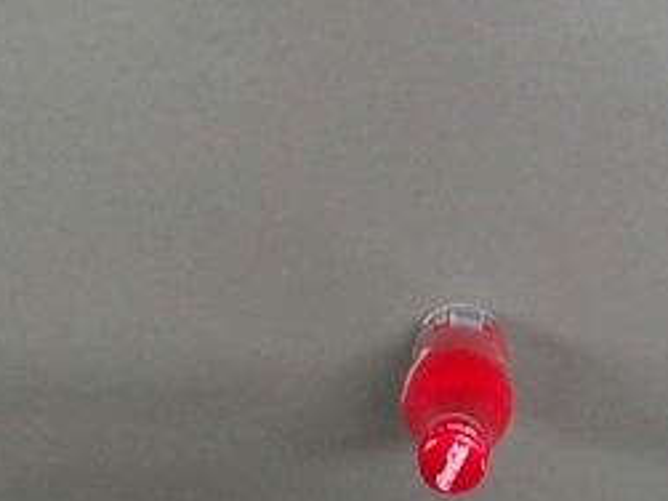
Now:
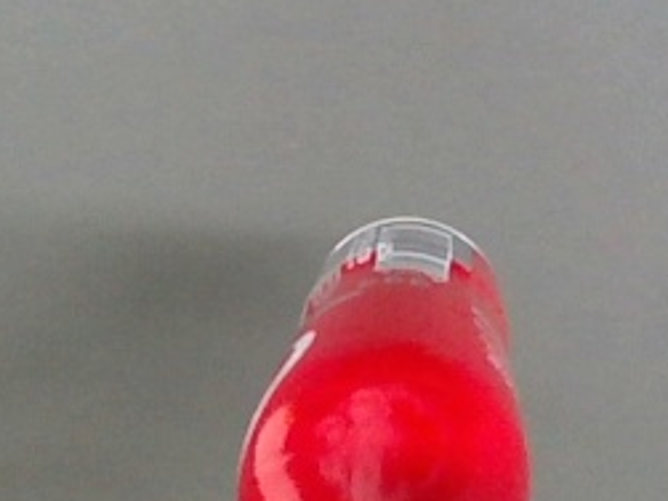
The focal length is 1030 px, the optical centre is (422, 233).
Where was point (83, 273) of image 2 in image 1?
[100, 391]
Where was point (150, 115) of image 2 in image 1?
[158, 250]
